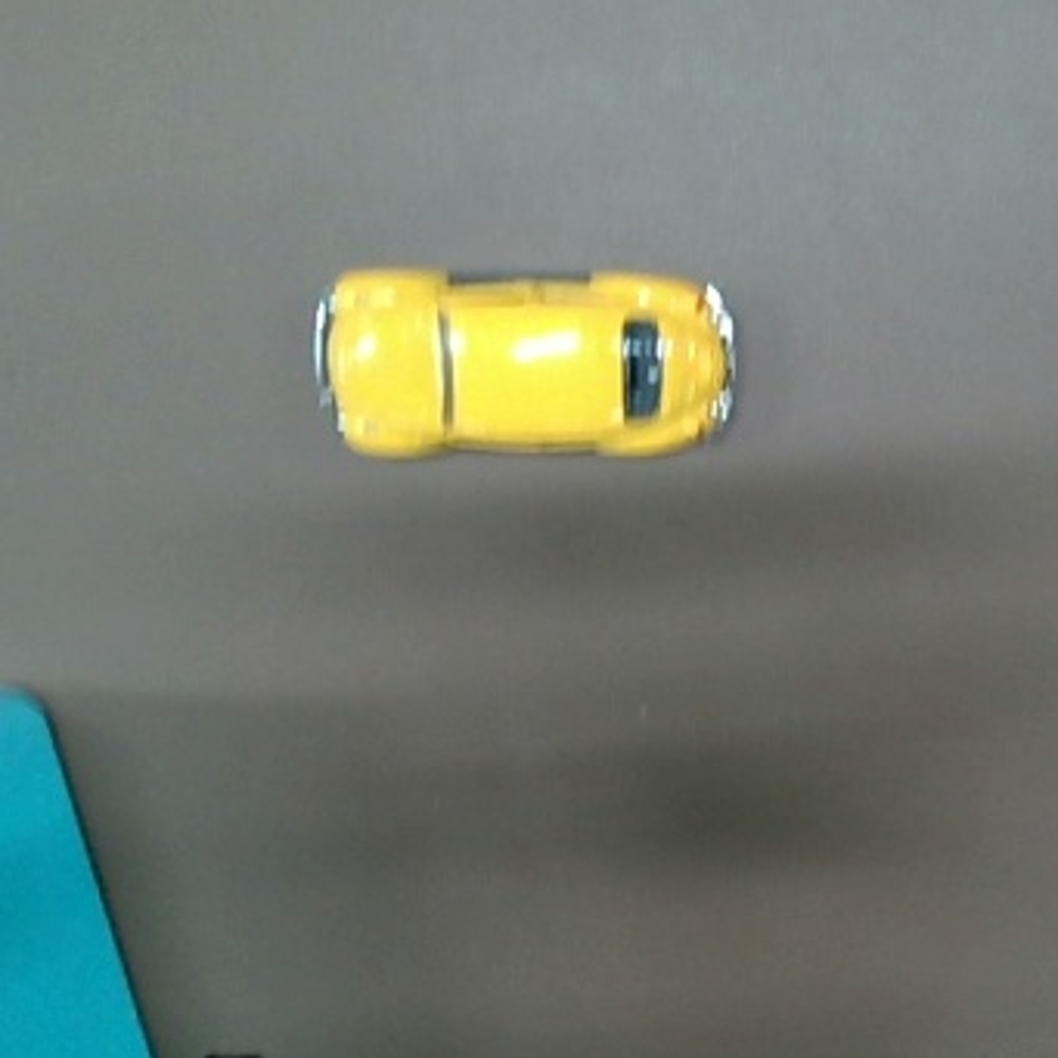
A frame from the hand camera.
The estimated width of the car near 435,361 is 46 mm.
Seen from the camera, the car near 435,361 lies at a depth of 304 mm.
The true length of the car near 435,361, not its pixel size, is 111 mm.
